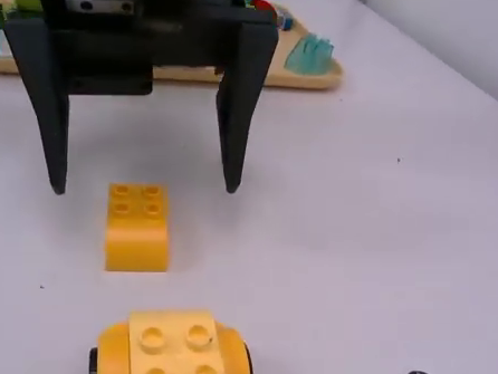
Query: need width of the yellow plastic brick at (136, 219)
Result: 31 millimetres.
Query: Figure out whether the yellow plastic brick at (136, 219) or the black wheel at (95, 351) is nearer the camera.
Result: The black wheel.
